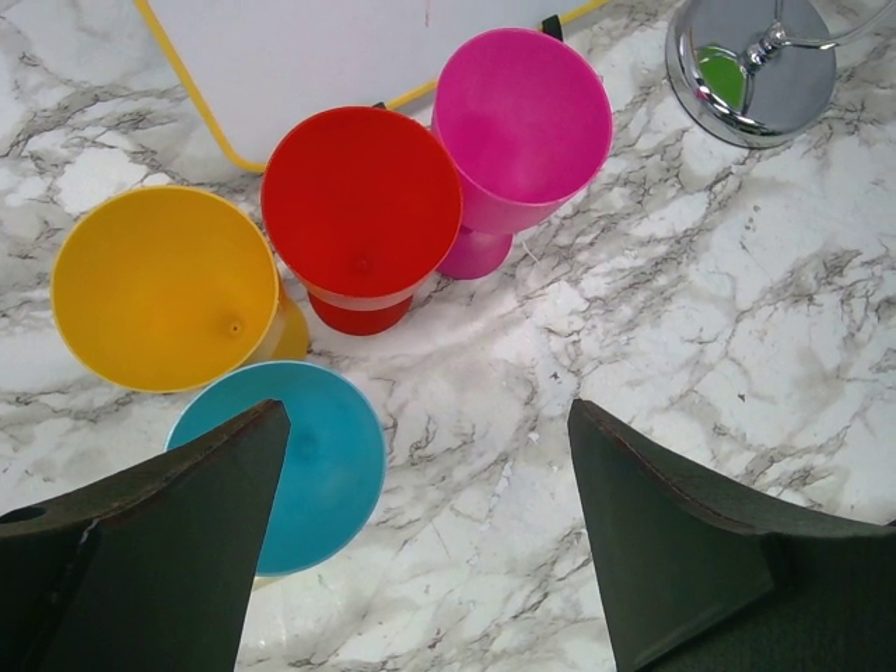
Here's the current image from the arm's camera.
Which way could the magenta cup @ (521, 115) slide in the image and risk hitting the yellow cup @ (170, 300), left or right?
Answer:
left
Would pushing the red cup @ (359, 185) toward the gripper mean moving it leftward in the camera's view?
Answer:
no
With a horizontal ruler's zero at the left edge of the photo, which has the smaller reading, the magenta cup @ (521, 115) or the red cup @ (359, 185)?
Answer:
the red cup
